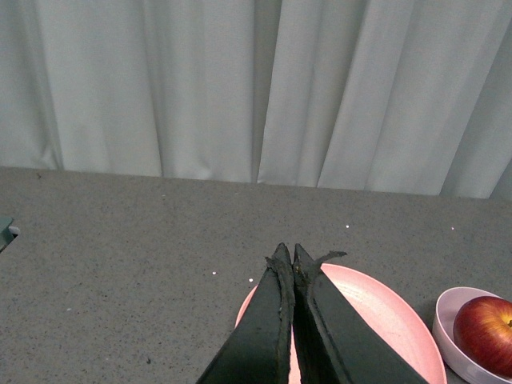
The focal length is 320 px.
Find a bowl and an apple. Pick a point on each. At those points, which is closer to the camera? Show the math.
Bowl: at (452, 299), depth ≈ 41.1 cm
Apple: at (482, 326), depth ≈ 34.0 cm
Depths: 34.0 < 41.1
Answer: apple
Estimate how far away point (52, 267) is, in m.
0.45
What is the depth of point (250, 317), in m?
0.07
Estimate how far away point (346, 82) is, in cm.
56.0
